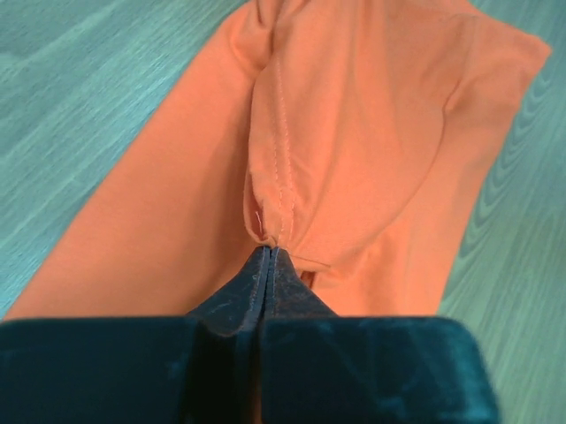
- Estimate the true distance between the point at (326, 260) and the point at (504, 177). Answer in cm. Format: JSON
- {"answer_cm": 20.1}
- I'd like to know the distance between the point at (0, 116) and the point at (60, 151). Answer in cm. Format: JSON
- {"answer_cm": 2.5}
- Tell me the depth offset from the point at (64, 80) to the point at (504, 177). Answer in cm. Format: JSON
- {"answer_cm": 12.7}
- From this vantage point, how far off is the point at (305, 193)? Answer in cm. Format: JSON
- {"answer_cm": 16.4}
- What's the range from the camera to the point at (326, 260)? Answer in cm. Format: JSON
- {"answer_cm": 17.4}
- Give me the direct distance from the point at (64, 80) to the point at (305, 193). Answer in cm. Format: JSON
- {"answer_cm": 12.1}
